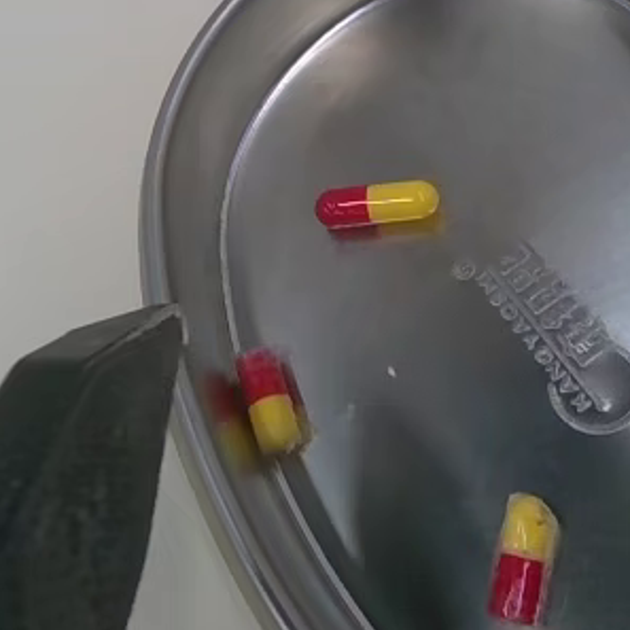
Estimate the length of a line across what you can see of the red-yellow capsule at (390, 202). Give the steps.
True size ≈ 2.3 cm
Edge pixels: (316, 211), (438, 197)
Apparent size = √((438 − 316)² + (211 − 197)²) = 123 px
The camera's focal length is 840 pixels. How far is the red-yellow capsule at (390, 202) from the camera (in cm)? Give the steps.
Distance = focal length × true size ÷ apparent size = 840 × 2.3 ÷ 123 = 15.7 cm
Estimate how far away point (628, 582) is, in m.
0.12
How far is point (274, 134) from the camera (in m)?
0.17
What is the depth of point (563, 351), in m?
0.14
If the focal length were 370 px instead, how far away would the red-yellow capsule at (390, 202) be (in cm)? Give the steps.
Distance = focal length × true size ÷ apparent size = 370 × 2.3 ÷ 123 = 6.9 cm
